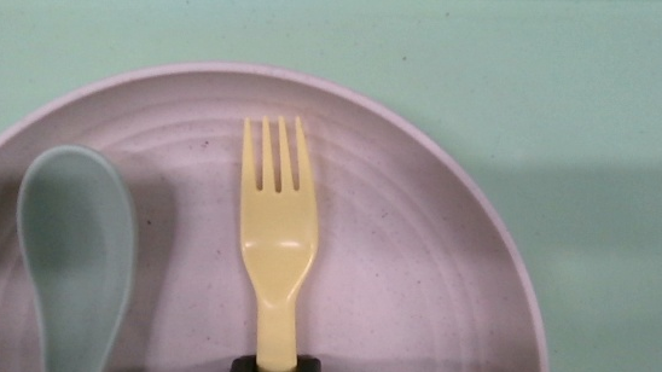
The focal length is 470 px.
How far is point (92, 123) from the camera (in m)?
0.147
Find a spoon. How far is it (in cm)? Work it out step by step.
Location: (75, 249)
Edge pixels: (35, 305), (130, 294)
Size in pixels = √((130 − 35)² + (305 − 294)²) = 96 px
Real size ≈ 3.0 cm
Depth = focal length × real size / size in pixels = 470 × 3.0 / 96 = 14.7 cm
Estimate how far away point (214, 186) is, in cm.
15.9
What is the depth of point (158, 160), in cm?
15.8
